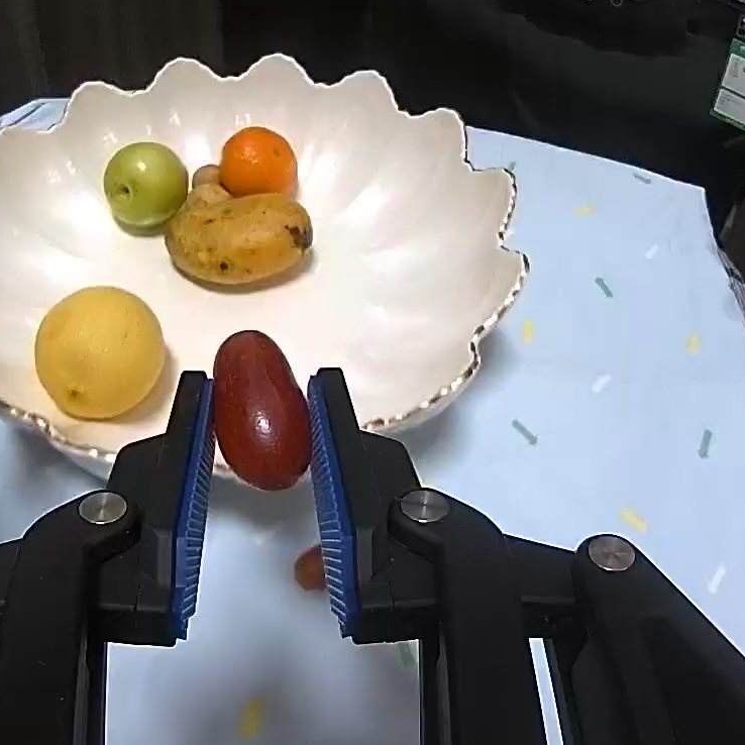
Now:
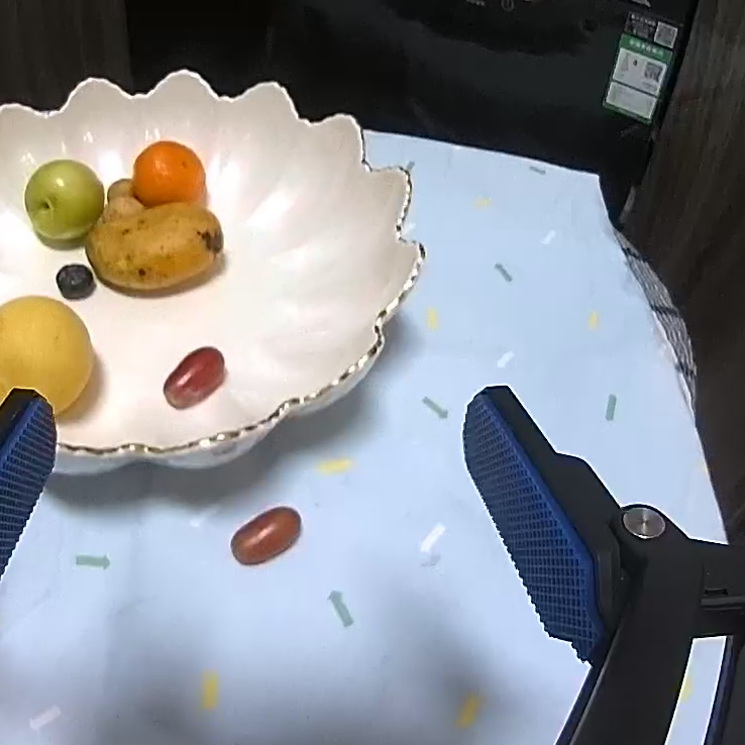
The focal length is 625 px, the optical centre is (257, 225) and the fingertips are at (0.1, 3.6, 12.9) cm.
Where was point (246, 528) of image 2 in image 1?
[312, 551]
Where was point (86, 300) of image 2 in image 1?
[161, 292]
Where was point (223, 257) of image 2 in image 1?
[311, 254]
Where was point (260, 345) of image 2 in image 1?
[346, 352]
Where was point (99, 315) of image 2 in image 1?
[174, 309]
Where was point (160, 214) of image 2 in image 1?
[246, 204]
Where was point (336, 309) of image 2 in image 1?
[430, 318]
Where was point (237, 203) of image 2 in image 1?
[329, 197]
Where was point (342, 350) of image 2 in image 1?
[434, 365]
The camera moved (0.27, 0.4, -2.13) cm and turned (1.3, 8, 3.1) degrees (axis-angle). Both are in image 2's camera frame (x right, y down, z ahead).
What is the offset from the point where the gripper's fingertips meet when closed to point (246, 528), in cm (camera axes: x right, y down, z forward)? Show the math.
In image 1: (312, 551)
Lens distortion: too large to triangulate
Depth: about 22.8 cm
Right of the camera: about -0.4 cm
Down from the camera: about 12.1 cm
From the fingertips = (right, down, depth) - fingertips = (-0.4, 12.1, 22.8) - (0.1, 3.6, 12.9) = (-0.5, 8.5, 9.9) cm
Between the fingers? no
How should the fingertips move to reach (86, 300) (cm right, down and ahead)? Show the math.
In image 1: (161, 292)
Lens distortion: too large to triangulate
Depth: about 33.3 cm
Right of the camera: about -9.4 cm
Down from the camera: about 4.1 cm
From the fingertips = (right, down, depth) - fingertips = (-9.4, 4.1, 33.3) - (0.1, 3.6, 12.9) = (-9.5, 0.5, 20.4) cm
Between the fingers? no
